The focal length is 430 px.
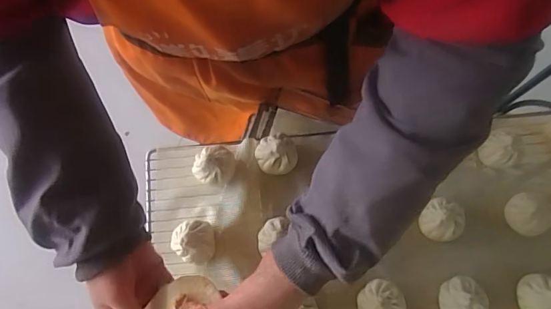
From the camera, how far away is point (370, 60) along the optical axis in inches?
21.69

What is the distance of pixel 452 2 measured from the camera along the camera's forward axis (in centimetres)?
27.8

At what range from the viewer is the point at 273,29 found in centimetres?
34.8

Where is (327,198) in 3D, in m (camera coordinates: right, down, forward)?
(0.043, 0.037, 0.363)

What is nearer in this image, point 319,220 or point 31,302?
point 319,220

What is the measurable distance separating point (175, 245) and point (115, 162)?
148 mm

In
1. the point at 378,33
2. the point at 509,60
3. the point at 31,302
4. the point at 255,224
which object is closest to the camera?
the point at 509,60

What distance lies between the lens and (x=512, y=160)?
0.555 m

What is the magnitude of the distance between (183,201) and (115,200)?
161 mm

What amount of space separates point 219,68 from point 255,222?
19.8 centimetres

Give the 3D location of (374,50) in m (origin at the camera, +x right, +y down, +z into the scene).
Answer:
(0.122, -0.128, 0.536)

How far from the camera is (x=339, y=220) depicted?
34.7 cm

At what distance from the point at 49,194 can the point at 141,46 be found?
0.650ft

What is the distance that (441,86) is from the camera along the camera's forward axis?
315 millimetres

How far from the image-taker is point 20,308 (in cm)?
149.5

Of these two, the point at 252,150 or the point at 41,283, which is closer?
the point at 252,150

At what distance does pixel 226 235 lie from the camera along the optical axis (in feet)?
1.791

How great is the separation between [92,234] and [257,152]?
23.8 centimetres

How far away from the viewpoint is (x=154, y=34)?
355mm

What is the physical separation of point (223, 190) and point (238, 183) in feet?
0.072

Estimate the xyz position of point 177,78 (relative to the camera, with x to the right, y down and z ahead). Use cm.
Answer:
(-12.7, -9.8, 55.8)

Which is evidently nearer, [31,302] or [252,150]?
[252,150]

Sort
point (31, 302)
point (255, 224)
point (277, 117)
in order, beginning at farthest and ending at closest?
1. point (31, 302)
2. point (277, 117)
3. point (255, 224)
